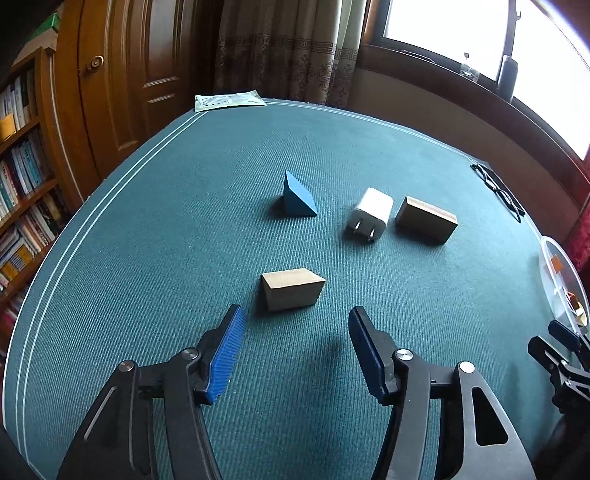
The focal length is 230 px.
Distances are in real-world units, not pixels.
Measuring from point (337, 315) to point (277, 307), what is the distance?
0.123 feet

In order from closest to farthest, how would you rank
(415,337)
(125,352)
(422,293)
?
(125,352), (415,337), (422,293)

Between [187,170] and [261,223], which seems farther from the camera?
[187,170]

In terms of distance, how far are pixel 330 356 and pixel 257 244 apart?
0.302 feet

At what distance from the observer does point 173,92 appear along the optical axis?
2.458 ft

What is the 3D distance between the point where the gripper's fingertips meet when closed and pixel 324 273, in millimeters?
36

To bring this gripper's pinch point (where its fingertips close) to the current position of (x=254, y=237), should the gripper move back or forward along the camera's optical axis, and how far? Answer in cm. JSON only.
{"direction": "forward", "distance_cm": 3.6}

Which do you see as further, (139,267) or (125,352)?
(139,267)

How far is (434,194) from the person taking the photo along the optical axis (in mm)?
254

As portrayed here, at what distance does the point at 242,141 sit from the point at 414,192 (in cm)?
22.9

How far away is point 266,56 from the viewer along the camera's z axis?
0.648 m

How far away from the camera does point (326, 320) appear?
0.433ft

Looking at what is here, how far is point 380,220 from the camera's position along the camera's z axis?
0.166 metres

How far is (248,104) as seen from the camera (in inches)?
15.03

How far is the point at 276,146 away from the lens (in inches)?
10.60

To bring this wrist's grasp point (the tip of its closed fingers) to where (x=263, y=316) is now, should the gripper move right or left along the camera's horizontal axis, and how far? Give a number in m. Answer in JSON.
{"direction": "left", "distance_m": 0.018}

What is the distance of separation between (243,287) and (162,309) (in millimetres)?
55

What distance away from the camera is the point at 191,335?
114mm

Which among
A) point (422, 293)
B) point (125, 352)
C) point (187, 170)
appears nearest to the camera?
point (125, 352)

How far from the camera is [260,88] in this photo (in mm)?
753

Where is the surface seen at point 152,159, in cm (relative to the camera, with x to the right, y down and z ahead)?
(-17.8, -11.4, 22.6)

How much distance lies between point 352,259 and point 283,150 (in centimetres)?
17.3

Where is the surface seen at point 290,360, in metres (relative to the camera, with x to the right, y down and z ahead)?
(-0.003, 0.060, 0.114)

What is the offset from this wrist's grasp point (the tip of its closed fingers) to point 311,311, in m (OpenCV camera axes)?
(0.010, 0.002, 0.004)

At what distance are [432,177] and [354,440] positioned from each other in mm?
343

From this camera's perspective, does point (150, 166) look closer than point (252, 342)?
No

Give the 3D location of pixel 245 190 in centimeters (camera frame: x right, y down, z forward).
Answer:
(-4.6, -5.5, 20.2)
